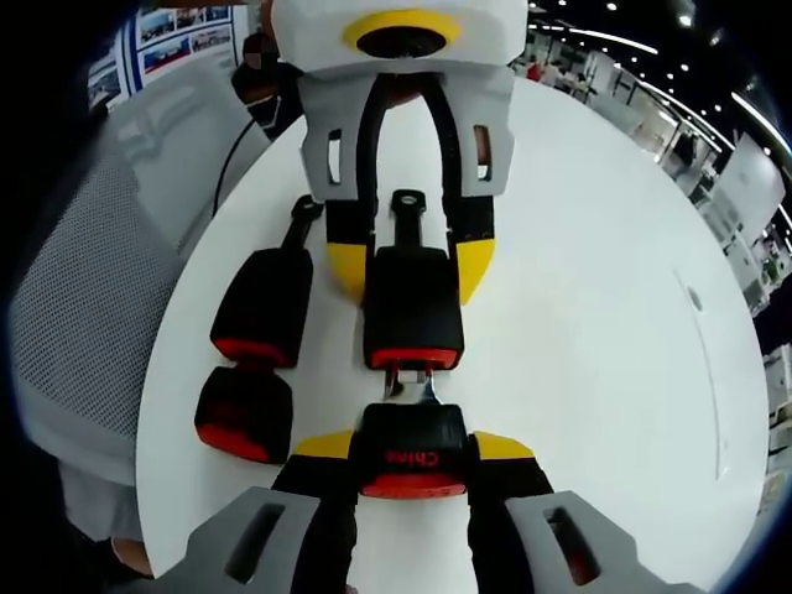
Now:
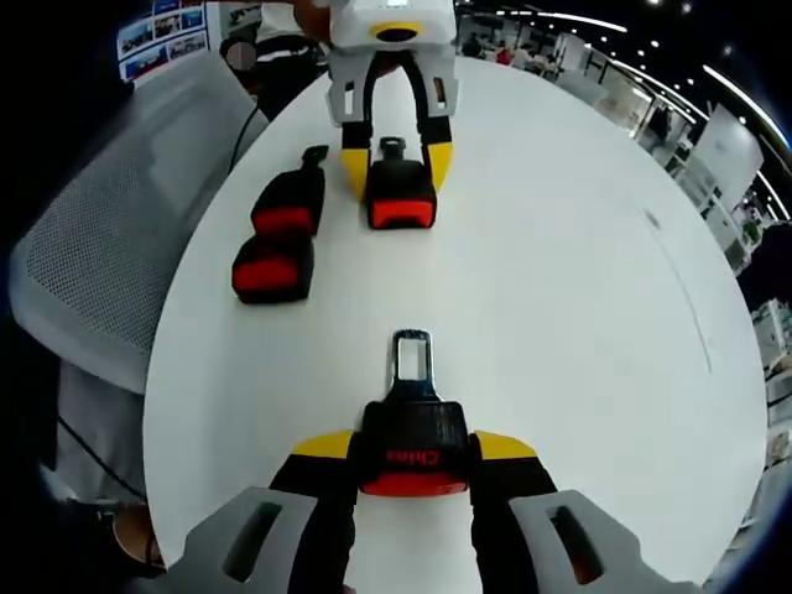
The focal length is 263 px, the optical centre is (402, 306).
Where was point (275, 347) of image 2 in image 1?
hidden
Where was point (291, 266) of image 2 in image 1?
[260, 445]
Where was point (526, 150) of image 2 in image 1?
[575, 208]
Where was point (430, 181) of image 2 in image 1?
[454, 294]
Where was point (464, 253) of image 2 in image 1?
[490, 403]
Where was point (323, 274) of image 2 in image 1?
[306, 425]
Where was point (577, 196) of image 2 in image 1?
[629, 281]
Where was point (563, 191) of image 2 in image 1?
[615, 275]
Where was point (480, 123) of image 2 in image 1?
[521, 164]
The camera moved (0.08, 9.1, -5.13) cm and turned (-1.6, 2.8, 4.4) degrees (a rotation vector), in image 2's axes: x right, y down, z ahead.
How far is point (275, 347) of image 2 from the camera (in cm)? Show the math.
In image 1: hidden, so can't triangulate
Depth by eye ~ 15.3 cm
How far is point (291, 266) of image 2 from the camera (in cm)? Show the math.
In image 1: (260, 445)
Lens distortion: too large to triangulate
Depth by eye ~ 15.0 cm
